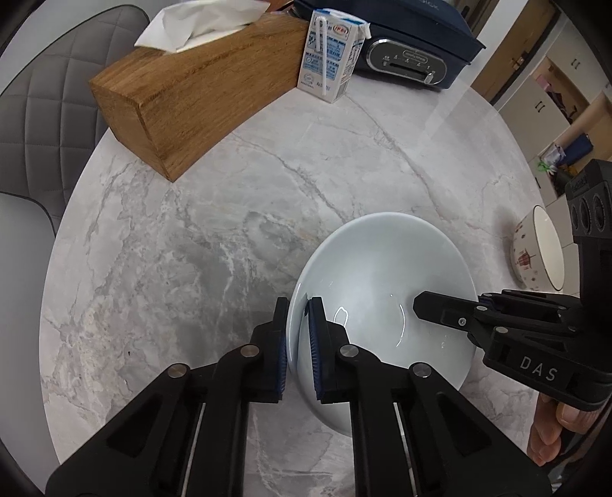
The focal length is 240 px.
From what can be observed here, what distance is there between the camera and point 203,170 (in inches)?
8.54

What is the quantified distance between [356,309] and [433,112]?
395 mm

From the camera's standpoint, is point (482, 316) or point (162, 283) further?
point (162, 283)

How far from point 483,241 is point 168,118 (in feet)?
1.24

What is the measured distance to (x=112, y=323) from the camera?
15.3 centimetres

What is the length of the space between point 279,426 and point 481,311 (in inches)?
6.75

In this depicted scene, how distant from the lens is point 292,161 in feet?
0.77

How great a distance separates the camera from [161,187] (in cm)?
20.4

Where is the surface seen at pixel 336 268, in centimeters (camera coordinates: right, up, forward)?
(2.3, -1.4, 14.6)

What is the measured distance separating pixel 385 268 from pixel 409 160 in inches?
7.34

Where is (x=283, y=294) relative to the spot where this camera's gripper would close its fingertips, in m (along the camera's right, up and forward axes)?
(-0.013, -0.004, 0.058)

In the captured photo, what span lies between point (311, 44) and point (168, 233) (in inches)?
10.67

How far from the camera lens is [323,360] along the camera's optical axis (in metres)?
0.08

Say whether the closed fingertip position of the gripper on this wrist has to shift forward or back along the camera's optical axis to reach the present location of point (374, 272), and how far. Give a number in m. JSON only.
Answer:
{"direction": "forward", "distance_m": 0.024}

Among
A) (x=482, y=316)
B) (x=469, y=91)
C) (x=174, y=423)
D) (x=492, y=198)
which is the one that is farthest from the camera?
(x=469, y=91)

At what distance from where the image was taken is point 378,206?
232 mm

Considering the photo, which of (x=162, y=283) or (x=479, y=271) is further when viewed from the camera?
(x=479, y=271)

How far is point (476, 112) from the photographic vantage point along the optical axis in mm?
393

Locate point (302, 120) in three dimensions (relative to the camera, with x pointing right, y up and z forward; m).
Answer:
(0.004, 0.154, 0.260)

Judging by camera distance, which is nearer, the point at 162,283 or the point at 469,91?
the point at 162,283

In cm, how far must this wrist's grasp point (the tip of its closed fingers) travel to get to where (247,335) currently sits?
6.8

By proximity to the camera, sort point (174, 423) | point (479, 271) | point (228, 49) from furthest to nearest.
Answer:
point (479, 271), point (228, 49), point (174, 423)

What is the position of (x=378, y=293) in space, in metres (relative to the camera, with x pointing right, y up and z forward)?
(0.056, -0.034, 0.159)

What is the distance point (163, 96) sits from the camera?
0.13 metres

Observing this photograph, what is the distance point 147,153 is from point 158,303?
0.457 feet

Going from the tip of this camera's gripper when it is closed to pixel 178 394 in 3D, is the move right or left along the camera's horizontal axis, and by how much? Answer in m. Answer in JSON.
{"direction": "left", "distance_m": 0.037}

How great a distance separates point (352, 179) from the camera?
239 millimetres
